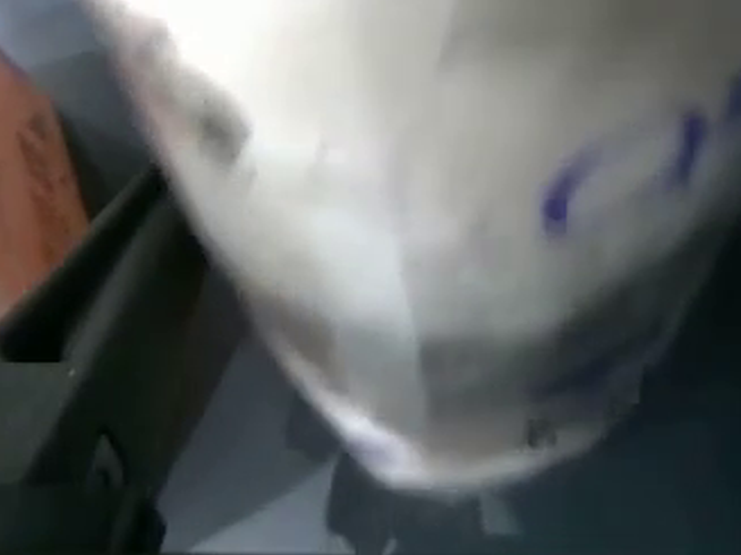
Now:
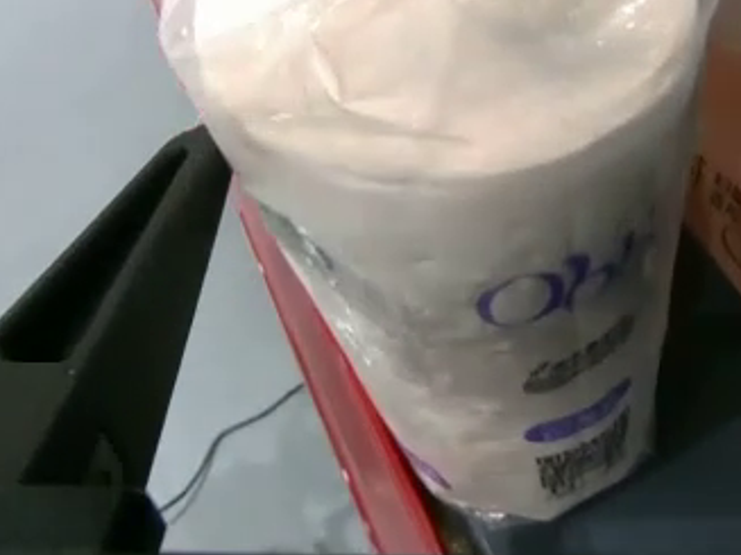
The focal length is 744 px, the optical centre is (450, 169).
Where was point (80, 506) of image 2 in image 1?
on the gripper
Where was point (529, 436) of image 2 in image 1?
moved
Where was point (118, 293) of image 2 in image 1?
on the gripper
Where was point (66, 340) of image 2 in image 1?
on the gripper
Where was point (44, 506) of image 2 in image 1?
on the gripper
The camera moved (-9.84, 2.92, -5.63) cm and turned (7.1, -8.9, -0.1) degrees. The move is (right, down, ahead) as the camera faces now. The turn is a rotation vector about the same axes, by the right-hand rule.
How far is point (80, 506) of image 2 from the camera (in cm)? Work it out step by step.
In image 1: it moves with the camera, so can't triangulate
Depth by eye ≈ 6.3 cm
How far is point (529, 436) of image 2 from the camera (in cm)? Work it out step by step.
In image 1: it moved, so can't triangulate
Depth by eye ≈ 14.0 cm
